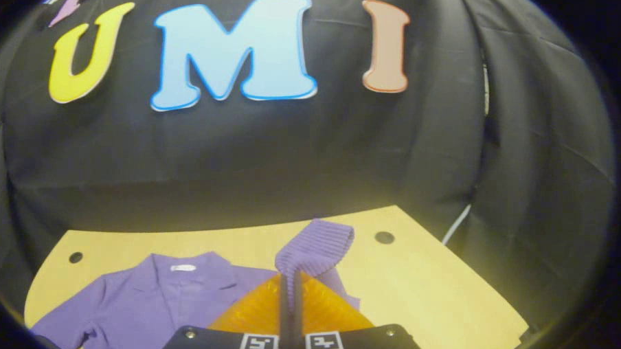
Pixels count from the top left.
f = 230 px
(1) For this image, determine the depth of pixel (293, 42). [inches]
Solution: 14.7
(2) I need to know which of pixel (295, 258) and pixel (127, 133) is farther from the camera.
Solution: pixel (127, 133)
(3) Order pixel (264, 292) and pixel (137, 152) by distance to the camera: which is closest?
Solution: pixel (264, 292)
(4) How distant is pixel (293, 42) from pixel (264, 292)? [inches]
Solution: 18.3
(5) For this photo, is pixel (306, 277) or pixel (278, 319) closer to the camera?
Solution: pixel (278, 319)
